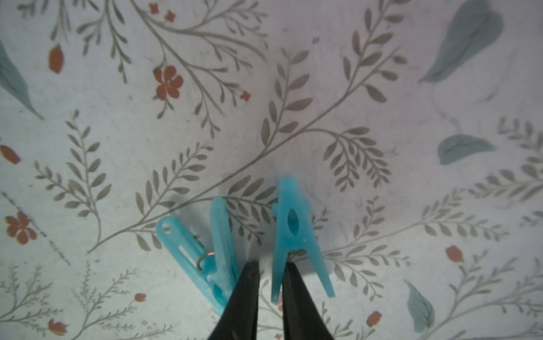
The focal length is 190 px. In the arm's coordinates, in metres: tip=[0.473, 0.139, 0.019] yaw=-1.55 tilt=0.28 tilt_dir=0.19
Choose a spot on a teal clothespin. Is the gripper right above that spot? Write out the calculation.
Teal clothespin: at (290, 232)
Spot straight below the gripper: (270, 275)
Gap right in the image ~ 0.009 m
Gap up in the image ~ 0.023 m
Image right, in the arm's axes = (cos(yaw), sin(yaw)) = (cos(-1.55), sin(-1.55)) = (0.021, -1.000)
Image up, in the arm's axes = (-sin(yaw), cos(yaw)) = (1.000, 0.021)
Move = gap right * image right + gap up * image up = 0.009 * (0.021, -1.000) + 0.023 * (1.000, 0.021) = (0.023, -0.009) m
Target = tip + move = (0.473, 0.139) + (0.023, -0.009) = (0.496, 0.130) m
Distance to move = sqrt(0.023**2 + (-0.009)**2) = 0.025 m
Lined up (within 0.02 m)? 0.025 >= 0.02, so no
